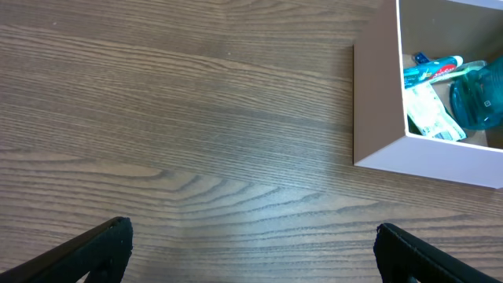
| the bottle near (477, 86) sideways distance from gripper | 28.1 cm to the right. |
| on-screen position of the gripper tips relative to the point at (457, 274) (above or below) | Above. |
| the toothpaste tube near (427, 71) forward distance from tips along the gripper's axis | 24.1 cm. |
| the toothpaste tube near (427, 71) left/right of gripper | Right. |
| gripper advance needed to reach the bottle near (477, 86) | 24.4 cm. |
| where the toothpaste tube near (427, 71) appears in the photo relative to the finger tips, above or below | Above. |
